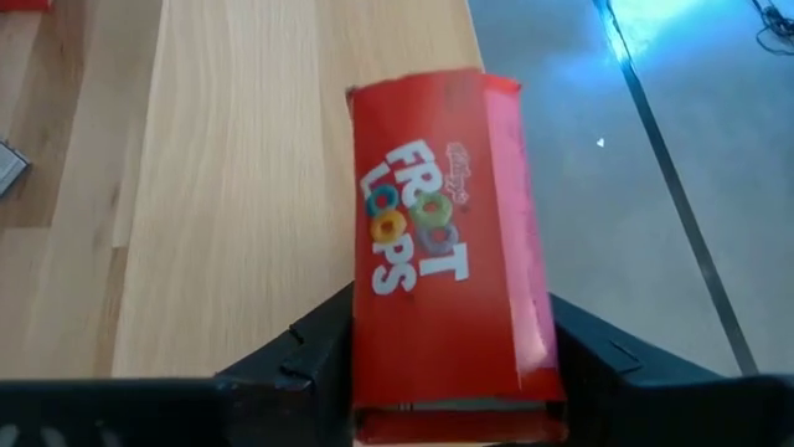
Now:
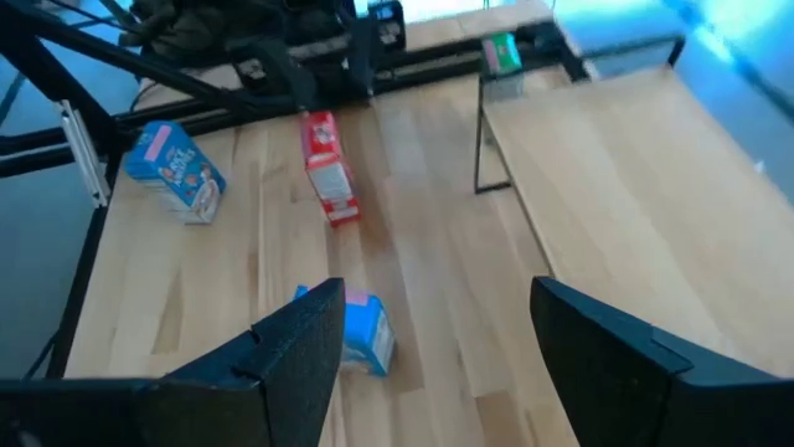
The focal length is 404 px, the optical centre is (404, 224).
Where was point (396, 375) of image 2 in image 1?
[12, 205]
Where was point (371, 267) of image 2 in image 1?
[38, 73]
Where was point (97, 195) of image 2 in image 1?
out of view
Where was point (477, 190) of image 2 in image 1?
hidden
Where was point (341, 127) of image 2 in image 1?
out of view
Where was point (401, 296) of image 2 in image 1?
[66, 116]
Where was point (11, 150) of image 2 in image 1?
out of view
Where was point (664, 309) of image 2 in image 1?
[269, 136]
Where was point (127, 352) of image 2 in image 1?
out of view
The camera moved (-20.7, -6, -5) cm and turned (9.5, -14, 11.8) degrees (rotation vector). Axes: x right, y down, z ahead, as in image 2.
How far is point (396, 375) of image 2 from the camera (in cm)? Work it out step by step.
Match in image 1: (12, 205)
Lens distortion: small
Without the rotation = (12, 205) rotated by (-9.5, 14, -11.8) degrees = (174, 329)
Disparity in x = 174 − 396 = -222 px
Pixels from centre = 174 − 404 = -230 px
Depth = (focal length × move right − pixels from centre × move ahead) / disparity = (404 × (-20.7) − (-230) × (-5)) / (-222) = (-8362.8 − 1150) / (-222) = -9512.8 / (-222) = 42.9 cm
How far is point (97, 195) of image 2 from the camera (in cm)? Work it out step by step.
Match in image 1: out of view, so can't triangulate
Depth by eye ≈ 59.5 cm
